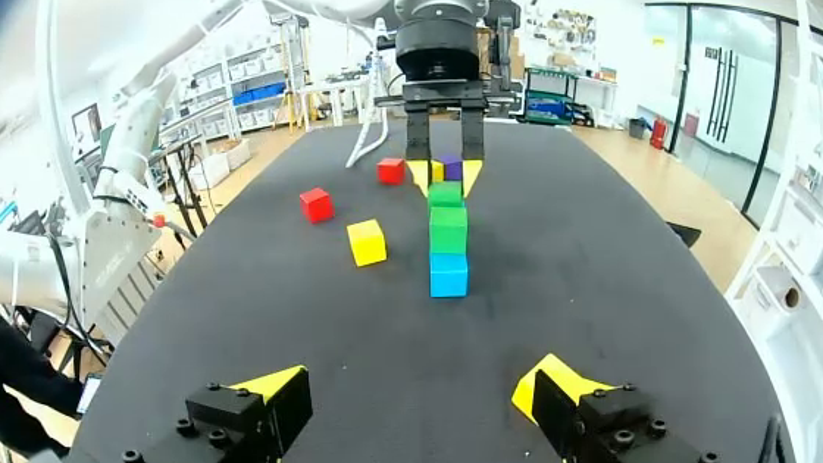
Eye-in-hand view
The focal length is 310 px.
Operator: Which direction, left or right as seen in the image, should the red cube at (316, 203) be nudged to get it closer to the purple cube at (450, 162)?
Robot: Right.
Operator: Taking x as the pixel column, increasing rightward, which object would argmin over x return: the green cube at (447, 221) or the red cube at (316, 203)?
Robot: The red cube.
